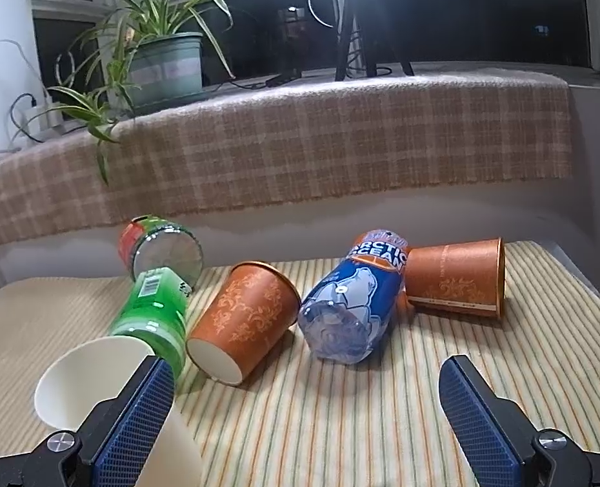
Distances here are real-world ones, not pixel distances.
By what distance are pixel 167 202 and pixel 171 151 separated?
2.75 inches

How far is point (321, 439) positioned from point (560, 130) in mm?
446

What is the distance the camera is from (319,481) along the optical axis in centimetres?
20.7

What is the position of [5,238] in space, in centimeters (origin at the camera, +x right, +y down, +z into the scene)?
(-50.1, -1.3, 54.0)

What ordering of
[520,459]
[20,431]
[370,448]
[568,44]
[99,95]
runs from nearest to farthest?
[520,459] → [370,448] → [20,431] → [99,95] → [568,44]

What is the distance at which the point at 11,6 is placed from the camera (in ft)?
1.884

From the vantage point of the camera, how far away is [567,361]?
0.824ft

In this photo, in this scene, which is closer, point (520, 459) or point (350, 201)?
point (520, 459)

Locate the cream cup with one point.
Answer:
[102, 395]

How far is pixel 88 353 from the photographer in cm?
20.5

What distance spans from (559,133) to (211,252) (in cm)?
48.1

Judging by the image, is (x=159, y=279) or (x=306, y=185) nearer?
(x=159, y=279)

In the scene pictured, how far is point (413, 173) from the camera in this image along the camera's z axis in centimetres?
45.8

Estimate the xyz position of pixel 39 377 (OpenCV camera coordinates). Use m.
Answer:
(-0.261, 0.132, 0.319)

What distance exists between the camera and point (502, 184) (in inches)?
17.90

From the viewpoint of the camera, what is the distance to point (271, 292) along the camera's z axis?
0.311m

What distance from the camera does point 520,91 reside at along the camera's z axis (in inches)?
15.68

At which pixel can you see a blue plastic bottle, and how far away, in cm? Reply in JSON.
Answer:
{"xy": [357, 299], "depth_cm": 28.1}

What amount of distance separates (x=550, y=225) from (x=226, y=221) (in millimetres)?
440
